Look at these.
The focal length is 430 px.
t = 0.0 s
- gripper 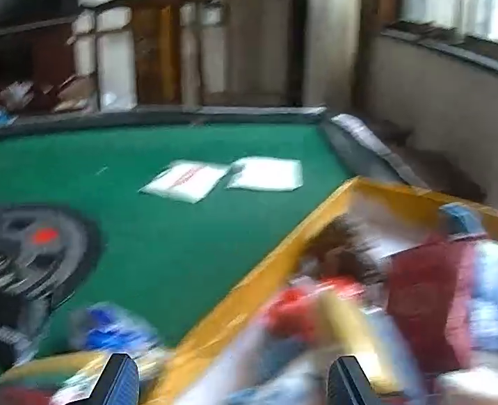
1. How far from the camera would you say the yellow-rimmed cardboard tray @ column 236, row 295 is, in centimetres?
I'd estimate 25.2 centimeters.
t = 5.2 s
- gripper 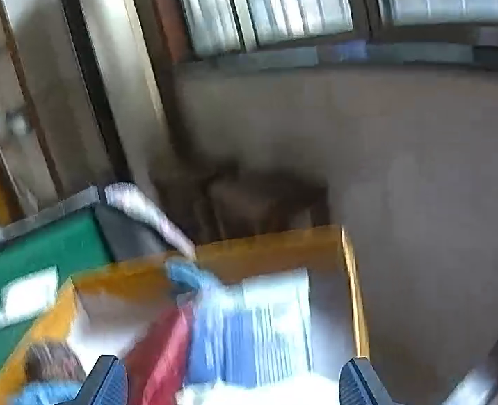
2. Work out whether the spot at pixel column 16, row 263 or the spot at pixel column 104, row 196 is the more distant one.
The spot at pixel column 104, row 196, it's more distant.
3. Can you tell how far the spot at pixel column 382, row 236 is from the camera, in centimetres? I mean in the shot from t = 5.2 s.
Around 110.9 centimeters.
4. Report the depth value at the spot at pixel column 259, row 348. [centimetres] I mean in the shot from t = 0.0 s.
Roughly 25.4 centimeters.
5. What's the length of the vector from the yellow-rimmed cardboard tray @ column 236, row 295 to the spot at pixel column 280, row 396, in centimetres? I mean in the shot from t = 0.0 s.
It's about 8.8 centimeters.
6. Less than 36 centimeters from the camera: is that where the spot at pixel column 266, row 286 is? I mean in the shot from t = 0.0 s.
Yes
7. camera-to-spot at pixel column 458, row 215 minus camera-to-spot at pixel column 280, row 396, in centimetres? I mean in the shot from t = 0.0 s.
15.9 centimeters, approximately.
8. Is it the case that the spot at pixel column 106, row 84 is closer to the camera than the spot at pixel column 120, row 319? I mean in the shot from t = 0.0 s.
No
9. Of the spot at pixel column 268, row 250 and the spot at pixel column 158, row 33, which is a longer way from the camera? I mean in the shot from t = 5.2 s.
My answer is the spot at pixel column 158, row 33.
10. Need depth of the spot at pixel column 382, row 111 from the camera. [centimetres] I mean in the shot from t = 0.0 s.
It's about 194.4 centimeters away.
